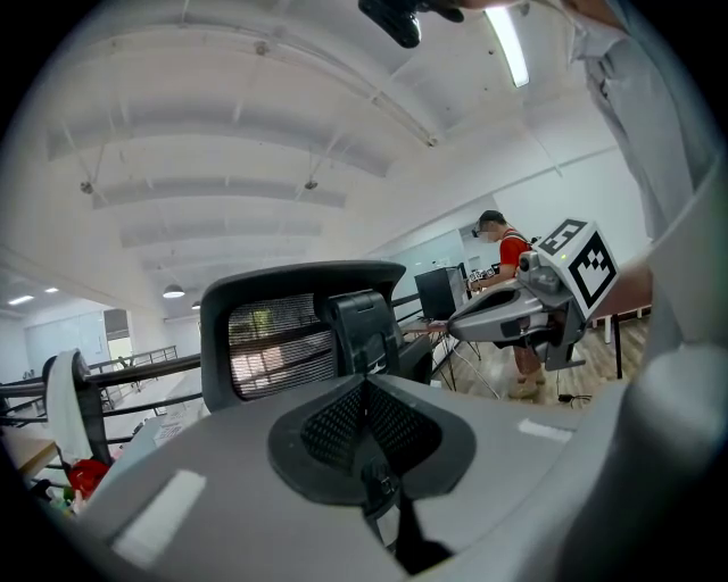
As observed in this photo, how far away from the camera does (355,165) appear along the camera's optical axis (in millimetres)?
2751

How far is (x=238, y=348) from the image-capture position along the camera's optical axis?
16.1 cm

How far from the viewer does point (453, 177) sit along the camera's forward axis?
7.775 feet

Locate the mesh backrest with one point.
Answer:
(279, 341)

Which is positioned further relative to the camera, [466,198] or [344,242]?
[344,242]

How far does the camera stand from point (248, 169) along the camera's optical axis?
90.00 inches

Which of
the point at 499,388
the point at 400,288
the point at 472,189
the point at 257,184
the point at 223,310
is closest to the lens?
the point at 223,310

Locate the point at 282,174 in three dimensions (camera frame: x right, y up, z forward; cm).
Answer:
(-151.9, 215.9, 265.2)

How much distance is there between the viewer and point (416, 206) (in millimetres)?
2980

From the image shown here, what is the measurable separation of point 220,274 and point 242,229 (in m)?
1.895

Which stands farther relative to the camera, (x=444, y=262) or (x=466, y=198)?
(x=444, y=262)

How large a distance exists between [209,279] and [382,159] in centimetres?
570.5

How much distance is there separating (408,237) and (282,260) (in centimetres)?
404.1

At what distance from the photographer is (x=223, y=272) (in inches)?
171.49

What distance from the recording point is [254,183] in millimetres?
2635

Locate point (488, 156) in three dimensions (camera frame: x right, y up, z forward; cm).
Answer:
(188.2, 204.2, 185.9)

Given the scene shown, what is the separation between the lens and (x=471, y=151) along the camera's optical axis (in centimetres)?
202.3

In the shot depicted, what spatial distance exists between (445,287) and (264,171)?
3.432 metres
